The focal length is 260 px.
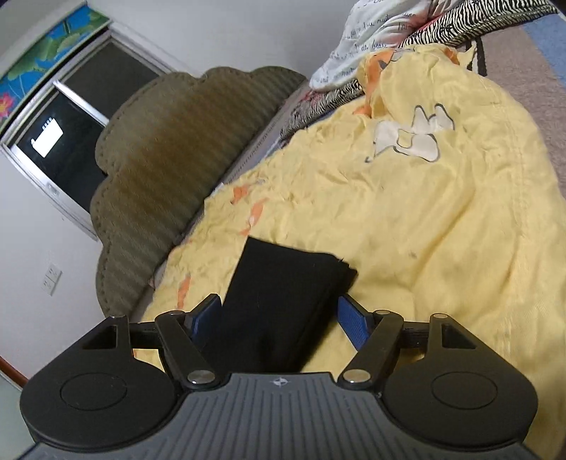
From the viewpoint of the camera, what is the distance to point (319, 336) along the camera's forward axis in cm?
14.4

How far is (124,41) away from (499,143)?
2058 millimetres

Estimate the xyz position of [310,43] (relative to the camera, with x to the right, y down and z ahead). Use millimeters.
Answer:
(201, -1308, 1439)

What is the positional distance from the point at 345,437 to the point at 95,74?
199.2 cm

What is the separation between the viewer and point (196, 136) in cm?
137.6

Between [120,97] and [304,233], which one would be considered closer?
[304,233]

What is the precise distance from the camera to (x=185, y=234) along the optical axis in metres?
1.34

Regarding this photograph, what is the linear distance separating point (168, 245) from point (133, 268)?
0.23 meters

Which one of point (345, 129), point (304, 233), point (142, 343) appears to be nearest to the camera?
point (142, 343)

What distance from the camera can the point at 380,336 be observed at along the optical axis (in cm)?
7.5

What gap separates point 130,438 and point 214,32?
81.16 inches

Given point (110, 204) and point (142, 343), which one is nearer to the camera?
point (142, 343)

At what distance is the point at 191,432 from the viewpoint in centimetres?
3.7

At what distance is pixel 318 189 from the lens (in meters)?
0.27

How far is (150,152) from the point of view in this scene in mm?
1266

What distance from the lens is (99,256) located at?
1.17 metres

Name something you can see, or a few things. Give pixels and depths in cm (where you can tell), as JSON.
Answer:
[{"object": "dark window", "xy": [67, 142]}, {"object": "scalloped olive headboard", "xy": [152, 170], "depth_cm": 127.6}, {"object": "black pants", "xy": [283, 304]}, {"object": "white wall", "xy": [32, 283]}, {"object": "yellow bedspread", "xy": [425, 230]}]

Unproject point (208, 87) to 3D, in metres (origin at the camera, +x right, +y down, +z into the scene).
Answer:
(-0.440, -0.912, 1.399)
